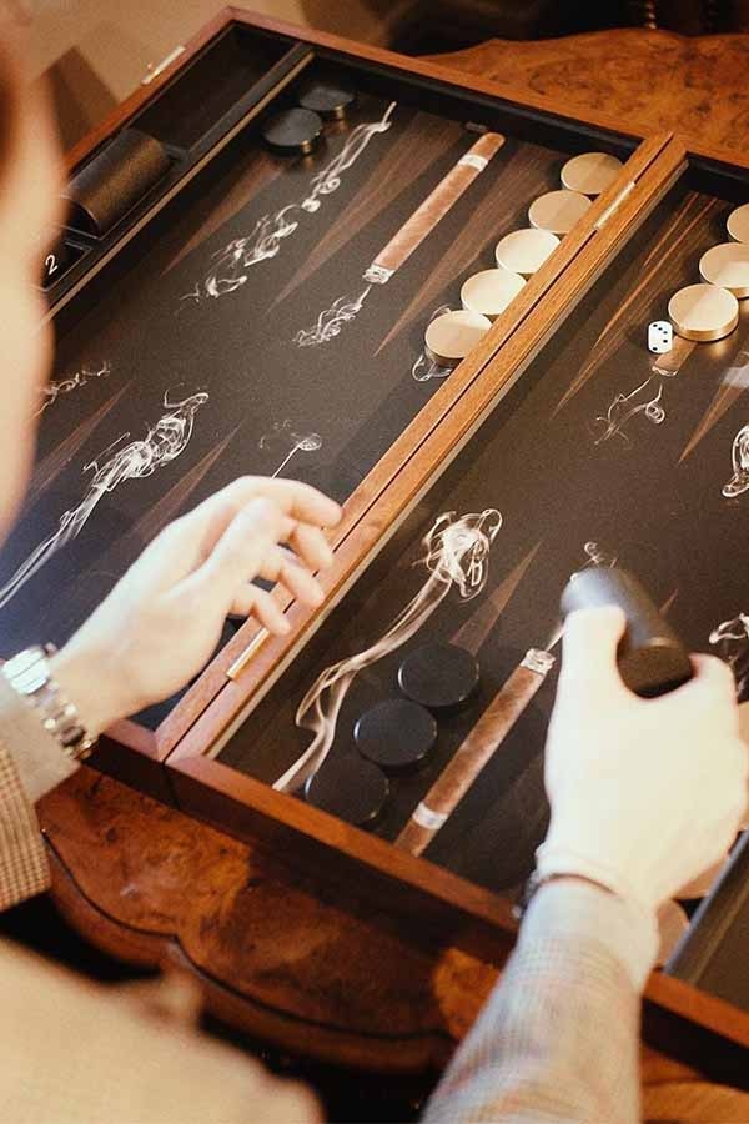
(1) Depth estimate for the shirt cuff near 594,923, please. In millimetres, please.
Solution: 1104 millimetres from the camera.
